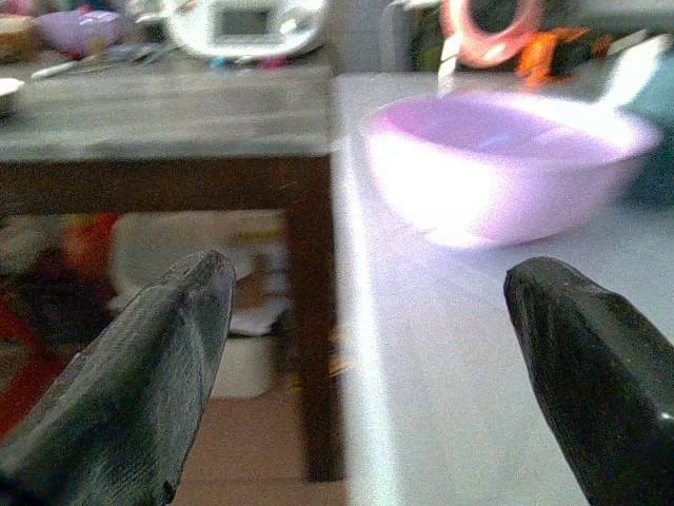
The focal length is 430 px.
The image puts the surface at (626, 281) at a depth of 20.9 cm.
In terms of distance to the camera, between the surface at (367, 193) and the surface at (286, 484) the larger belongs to the surface at (286, 484).
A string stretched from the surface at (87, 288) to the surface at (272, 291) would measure 52.3 cm.
